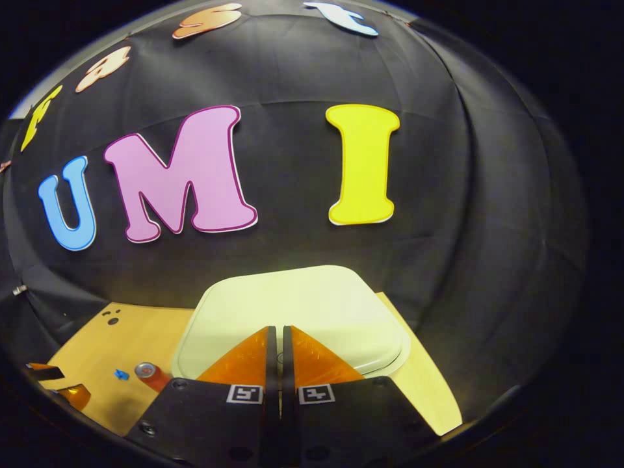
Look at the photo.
The distance between the camera and the point at 220,370 comes out to 0.08 m.
The distance between the lens and the point at 260,285 is 0.26 m.
The z-distance from the camera to the point at 161,381 is 0.22 m.
